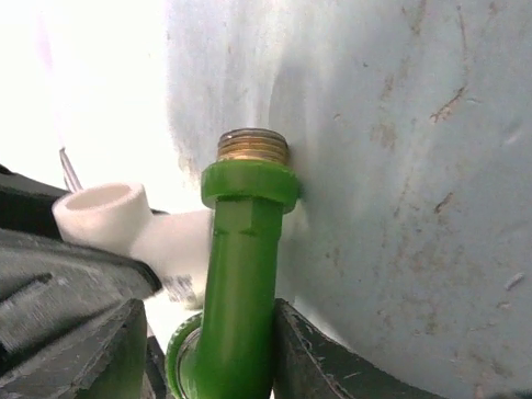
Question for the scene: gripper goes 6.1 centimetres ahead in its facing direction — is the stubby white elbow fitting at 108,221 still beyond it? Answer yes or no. no
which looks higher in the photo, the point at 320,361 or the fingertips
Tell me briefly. The fingertips are higher in the photo.
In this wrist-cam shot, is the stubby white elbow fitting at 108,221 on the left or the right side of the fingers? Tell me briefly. Left, as far as I can tell.
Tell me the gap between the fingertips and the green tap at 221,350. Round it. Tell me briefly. 3 centimetres in a straight line.
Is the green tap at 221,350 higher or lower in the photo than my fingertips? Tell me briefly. The green tap at 221,350 is lower in the photo.
